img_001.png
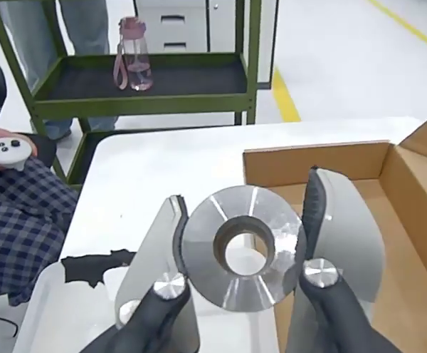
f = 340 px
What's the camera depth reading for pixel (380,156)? 47 centimetres
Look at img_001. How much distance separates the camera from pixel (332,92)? 201 centimetres
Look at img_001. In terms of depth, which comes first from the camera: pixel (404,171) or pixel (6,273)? pixel (404,171)
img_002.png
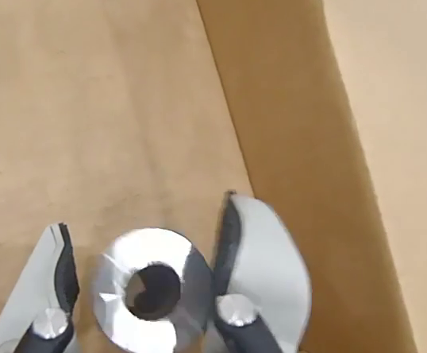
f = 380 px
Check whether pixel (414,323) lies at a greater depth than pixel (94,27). no
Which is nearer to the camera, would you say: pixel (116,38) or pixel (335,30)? pixel (335,30)
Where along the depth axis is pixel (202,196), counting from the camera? 18 centimetres
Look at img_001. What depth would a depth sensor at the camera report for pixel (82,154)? 136 centimetres
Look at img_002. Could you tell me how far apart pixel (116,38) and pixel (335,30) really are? 9 centimetres
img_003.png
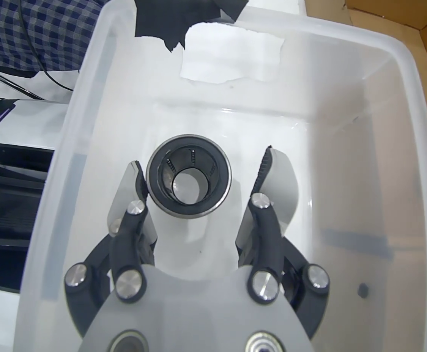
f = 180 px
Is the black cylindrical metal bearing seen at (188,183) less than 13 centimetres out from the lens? no
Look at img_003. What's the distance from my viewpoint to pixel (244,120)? 19 centimetres
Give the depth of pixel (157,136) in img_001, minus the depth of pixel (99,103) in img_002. 46 centimetres
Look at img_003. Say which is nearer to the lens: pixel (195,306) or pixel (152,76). pixel (195,306)
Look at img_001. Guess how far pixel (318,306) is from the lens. 8 centimetres
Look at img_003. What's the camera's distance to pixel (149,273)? 6 centimetres
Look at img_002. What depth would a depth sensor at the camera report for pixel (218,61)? 19 centimetres
